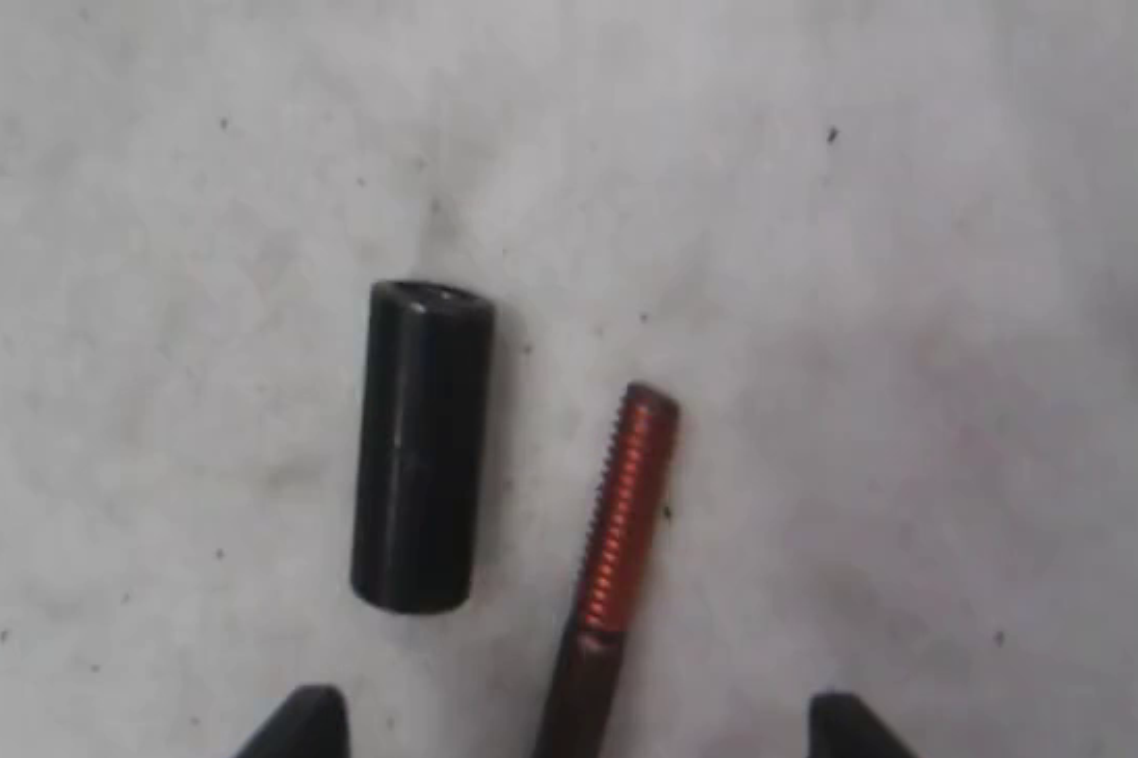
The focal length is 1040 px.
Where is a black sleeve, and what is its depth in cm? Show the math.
Pixel: (424, 445)
Edges: (410, 614), (434, 283)
Span in pixels = √((434 − 410)² + (614 − 283)²) = 332 px
Physical span ≈ 4.3 cm
Depth = focal length × physical span ÷ span in pixels = 1040 × 4.3 ÷ 332 = 13.5 cm
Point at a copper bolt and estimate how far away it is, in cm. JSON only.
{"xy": [597, 626], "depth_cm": 14.4}
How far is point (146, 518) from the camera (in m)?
0.15
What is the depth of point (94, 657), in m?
0.16
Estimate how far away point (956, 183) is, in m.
0.13
